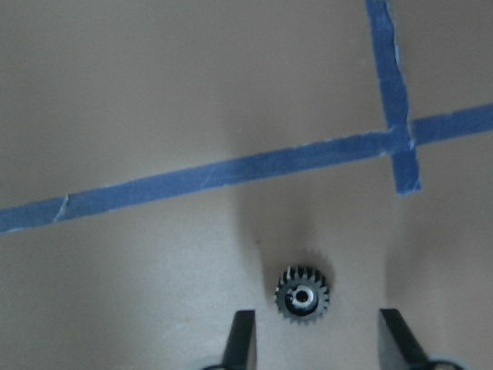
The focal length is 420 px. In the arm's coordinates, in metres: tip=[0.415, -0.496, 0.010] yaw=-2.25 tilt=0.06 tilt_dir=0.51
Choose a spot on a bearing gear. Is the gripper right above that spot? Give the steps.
Bearing gear: pixel (301, 297)
Spot straight below the gripper: (316, 320)
Offset right in the image ≈ -0.006 m
Offset up in the image ≈ 0.012 m
Image right, in the arm's axes = (cos(yaw), sin(yaw)) = (cos(-2.25), sin(-2.25)) = (-0.628, -0.778)
Image up, in the arm's axes = (-sin(yaw), cos(yaw)) = (0.778, -0.628)
Move = offset right × image right + offset up × image up = -0.006 × (-0.628, -0.778) + 0.012 × (0.778, -0.628) = (0.013, -0.003) m
Target = tip + move = (0.415, -0.496) + (0.013, -0.003) = (0.428, -0.499) m
Length of the move = √(0.013² + (-0.003)²) = 0.013 m
Lined up (within 0.02 m)? 0.013 < 0.02, so yes
